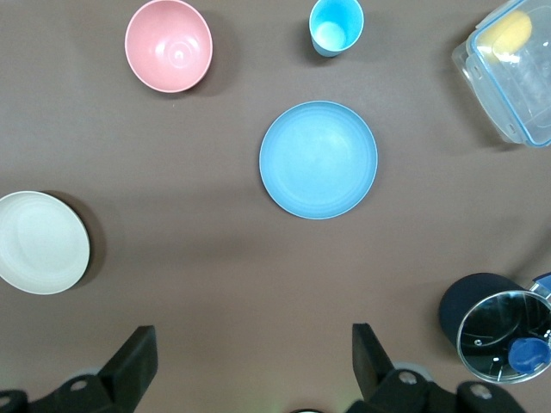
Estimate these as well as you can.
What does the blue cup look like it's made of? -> It looks like plastic.
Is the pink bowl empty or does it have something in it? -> The pink bowl is empty.
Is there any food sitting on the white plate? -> No, there isn't.
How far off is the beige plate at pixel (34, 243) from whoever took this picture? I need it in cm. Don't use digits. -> Sixty-two centimetres
